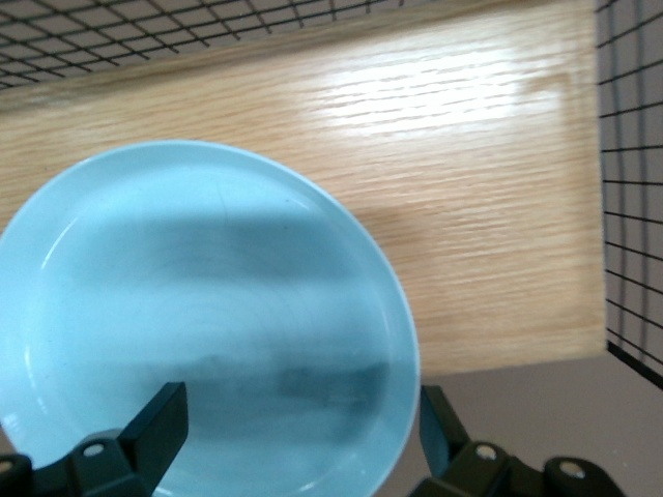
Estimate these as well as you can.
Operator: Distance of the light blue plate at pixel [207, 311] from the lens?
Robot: 17.4 centimeters.
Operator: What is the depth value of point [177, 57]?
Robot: 16.1 centimeters.
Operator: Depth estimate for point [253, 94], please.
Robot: 16.2 centimeters.
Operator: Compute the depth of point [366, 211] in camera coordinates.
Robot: 16.8 centimeters.
